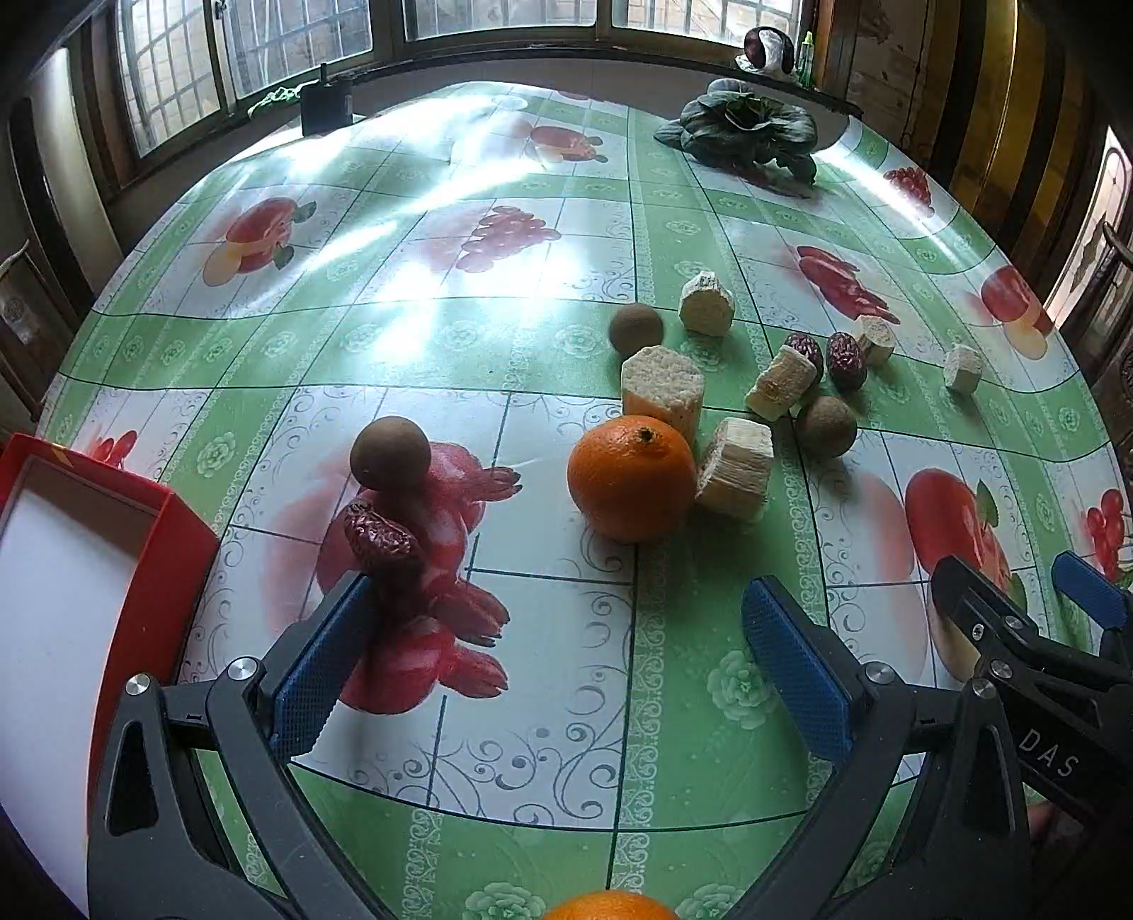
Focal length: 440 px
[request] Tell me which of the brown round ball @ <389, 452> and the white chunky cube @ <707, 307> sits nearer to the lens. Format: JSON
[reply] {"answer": "brown round ball"}
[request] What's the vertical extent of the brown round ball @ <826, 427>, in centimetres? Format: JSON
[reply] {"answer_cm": 2.0}
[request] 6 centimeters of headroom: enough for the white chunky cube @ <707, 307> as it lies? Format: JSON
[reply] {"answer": true}
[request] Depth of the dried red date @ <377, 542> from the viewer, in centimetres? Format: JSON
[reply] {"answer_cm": 10.9}
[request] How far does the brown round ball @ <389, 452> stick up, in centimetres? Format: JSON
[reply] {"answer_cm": 2.2}
